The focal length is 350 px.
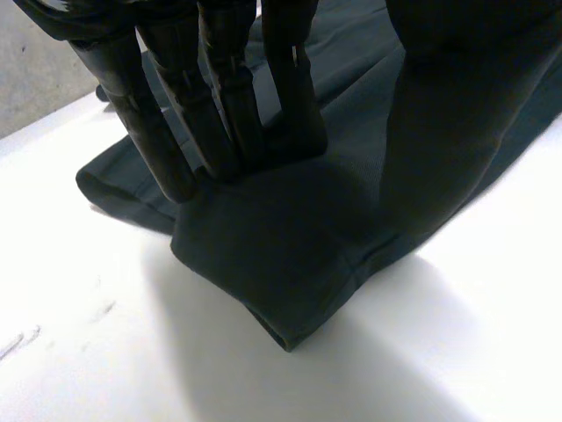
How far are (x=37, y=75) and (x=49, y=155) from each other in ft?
0.732

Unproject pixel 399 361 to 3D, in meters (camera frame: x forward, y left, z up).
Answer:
(0.177, -0.061, -0.076)

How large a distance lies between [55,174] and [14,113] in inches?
11.10

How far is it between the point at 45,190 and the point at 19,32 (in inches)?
13.50

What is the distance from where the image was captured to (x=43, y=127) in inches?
21.78

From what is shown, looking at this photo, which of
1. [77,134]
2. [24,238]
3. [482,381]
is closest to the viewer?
[482,381]

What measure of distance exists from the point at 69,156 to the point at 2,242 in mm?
141

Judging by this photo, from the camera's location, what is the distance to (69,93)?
0.609 meters

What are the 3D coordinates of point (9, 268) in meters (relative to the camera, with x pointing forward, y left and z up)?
(0.293, 0.234, -0.047)

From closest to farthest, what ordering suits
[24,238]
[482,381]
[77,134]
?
[482,381], [24,238], [77,134]

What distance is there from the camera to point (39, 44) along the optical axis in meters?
0.561

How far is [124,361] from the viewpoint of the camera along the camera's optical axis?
204 mm

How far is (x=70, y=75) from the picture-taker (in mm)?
600

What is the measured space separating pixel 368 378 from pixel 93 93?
65.5cm

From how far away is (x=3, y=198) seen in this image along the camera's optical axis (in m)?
0.397

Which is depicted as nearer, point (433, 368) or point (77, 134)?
point (433, 368)

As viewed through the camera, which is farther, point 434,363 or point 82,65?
point 82,65

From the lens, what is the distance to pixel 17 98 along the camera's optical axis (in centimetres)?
57.1

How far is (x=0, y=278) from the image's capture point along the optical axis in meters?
0.286

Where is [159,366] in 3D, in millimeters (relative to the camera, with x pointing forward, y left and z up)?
(200, 71, -89)

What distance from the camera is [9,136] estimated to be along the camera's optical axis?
22.19 inches

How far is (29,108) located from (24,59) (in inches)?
3.06

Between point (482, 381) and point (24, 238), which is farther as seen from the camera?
point (24, 238)
